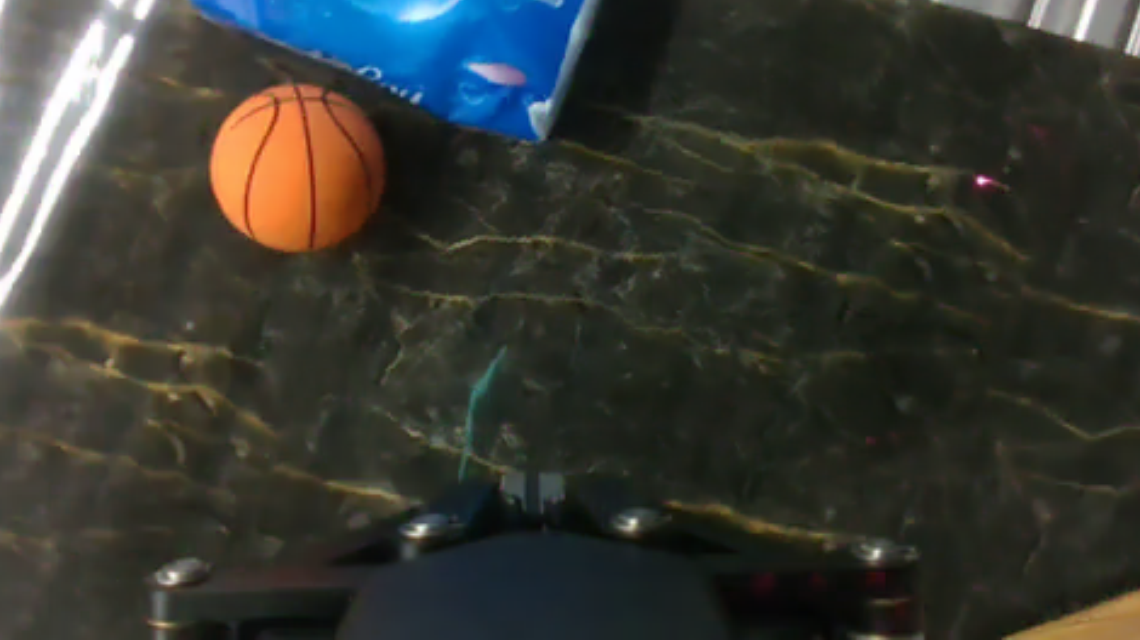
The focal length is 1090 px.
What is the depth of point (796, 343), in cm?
42.5
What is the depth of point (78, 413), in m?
0.425
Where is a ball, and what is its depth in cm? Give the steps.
Position in the image: (294, 151)
Endpoints: (212, 168), (382, 168)
Span in the image = 382 − 212 = 170 px
Physical span ≈ 5.7 cm
Distance = focal length × physical span / span in the image = 1090 × 5.7 / 170 = 36.5 cm
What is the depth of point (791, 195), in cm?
42.5
